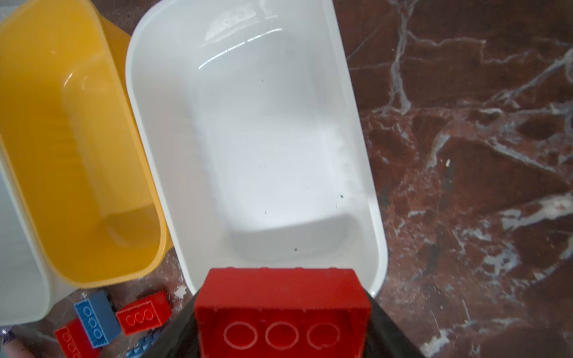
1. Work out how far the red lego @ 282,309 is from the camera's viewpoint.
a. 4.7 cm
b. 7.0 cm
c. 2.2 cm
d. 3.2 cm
b. 7.0 cm
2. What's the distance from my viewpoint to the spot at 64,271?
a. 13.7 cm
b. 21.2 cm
b. 21.2 cm
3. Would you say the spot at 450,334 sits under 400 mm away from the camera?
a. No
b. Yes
b. Yes
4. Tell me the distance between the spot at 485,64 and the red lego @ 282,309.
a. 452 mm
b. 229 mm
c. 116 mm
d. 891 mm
b. 229 mm
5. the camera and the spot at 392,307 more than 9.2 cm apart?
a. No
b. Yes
b. Yes
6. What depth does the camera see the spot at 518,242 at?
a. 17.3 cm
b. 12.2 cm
a. 17.3 cm
